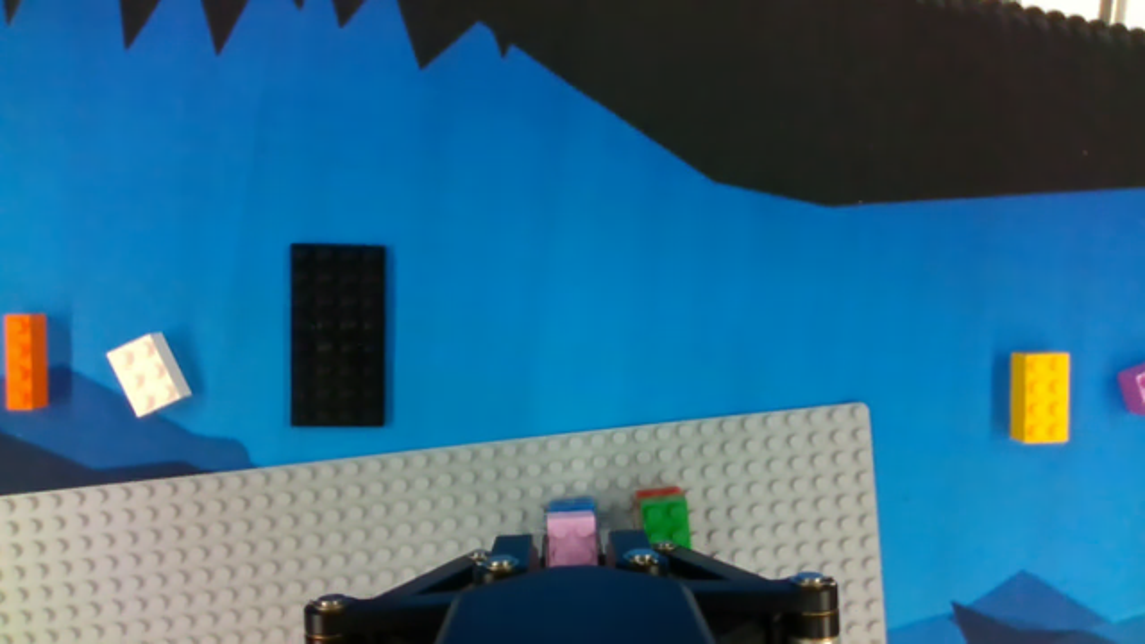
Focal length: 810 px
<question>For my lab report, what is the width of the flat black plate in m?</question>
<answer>0.033</answer>
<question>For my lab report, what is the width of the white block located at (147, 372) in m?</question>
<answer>0.020</answer>
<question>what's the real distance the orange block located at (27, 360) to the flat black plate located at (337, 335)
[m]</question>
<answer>0.105</answer>
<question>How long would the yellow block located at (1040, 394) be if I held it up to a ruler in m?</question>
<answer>0.032</answer>
